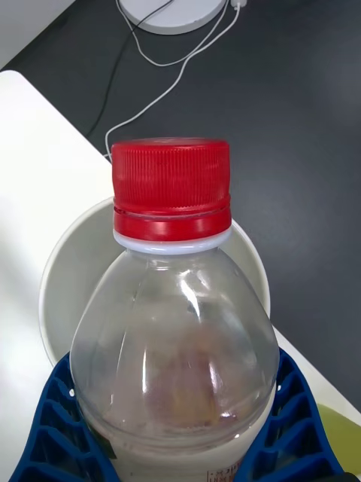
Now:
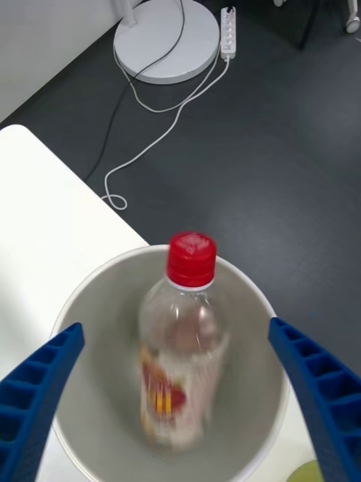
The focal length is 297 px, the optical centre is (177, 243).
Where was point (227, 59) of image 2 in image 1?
[237, 7]
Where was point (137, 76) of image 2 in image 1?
[140, 24]
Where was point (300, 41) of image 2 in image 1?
out of view
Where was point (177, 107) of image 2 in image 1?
[183, 60]
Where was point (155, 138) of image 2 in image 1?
[158, 94]
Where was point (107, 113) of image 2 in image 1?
[108, 65]
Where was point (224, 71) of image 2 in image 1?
[234, 21]
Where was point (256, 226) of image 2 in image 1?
[258, 189]
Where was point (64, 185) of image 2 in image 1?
[61, 135]
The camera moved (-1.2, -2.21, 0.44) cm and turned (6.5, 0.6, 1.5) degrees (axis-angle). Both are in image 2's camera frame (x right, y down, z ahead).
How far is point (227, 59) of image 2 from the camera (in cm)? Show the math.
In image 1: (237, 7)
Lens distortion: too large to triangulate
Depth by eye ≈ 159.1 cm
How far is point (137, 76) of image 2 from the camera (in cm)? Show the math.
In image 1: (140, 24)
Lens distortion: small
With the camera's turn undone = (140, 24) rotated by (-6.5, -0.6, -1.5) degrees = (135, 73)
Parallax in y = 73 − 76 = -3 px, too small to triangulate
Depth by eye ≈ 159.5 cm
